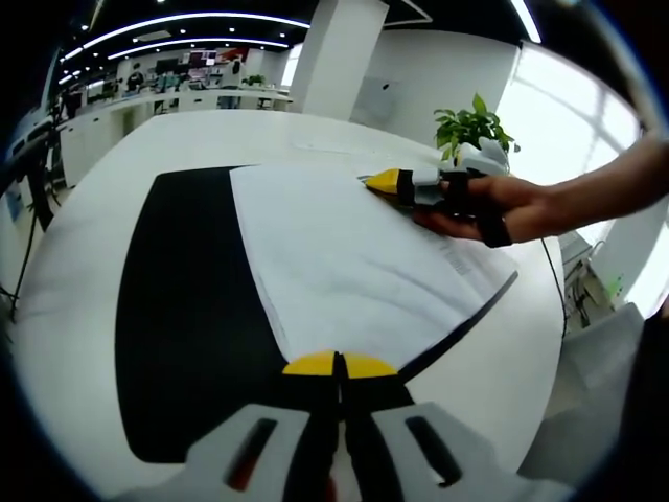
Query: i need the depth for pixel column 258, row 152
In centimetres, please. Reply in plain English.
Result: The camera sees pixel column 258, row 152 at a depth of 34.9cm.
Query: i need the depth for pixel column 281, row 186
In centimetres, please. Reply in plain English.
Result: The camera sees pixel column 281, row 186 at a depth of 26.0cm.
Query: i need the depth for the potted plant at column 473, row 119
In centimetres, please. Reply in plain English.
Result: The camera sees the potted plant at column 473, row 119 at a depth of 64.5cm.
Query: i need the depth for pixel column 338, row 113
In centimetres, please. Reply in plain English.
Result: The camera sees pixel column 338, row 113 at a depth of 259.8cm.
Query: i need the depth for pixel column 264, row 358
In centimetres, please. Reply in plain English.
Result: The camera sees pixel column 264, row 358 at a depth of 11.1cm.
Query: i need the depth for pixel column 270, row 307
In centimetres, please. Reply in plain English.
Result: The camera sees pixel column 270, row 307 at a depth of 13.6cm.
